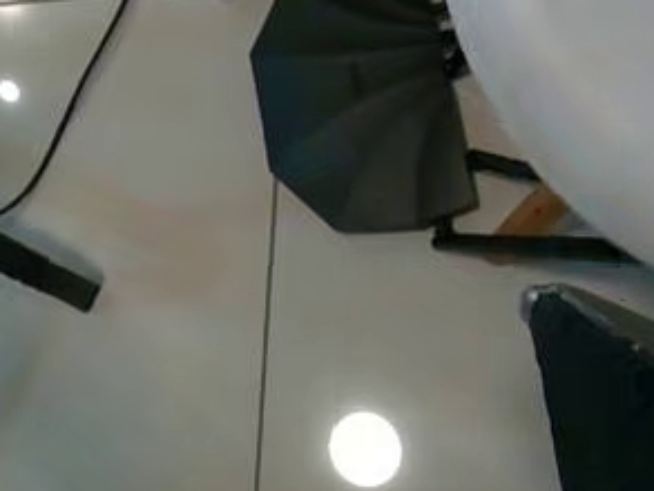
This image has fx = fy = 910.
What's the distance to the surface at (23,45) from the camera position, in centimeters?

80.5 cm

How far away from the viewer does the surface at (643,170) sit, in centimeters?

27.3 cm

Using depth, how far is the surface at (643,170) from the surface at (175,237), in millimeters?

524 mm

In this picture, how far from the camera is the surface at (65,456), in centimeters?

73.9 cm

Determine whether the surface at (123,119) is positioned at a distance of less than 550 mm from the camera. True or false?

false

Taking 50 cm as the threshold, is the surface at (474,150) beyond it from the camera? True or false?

true

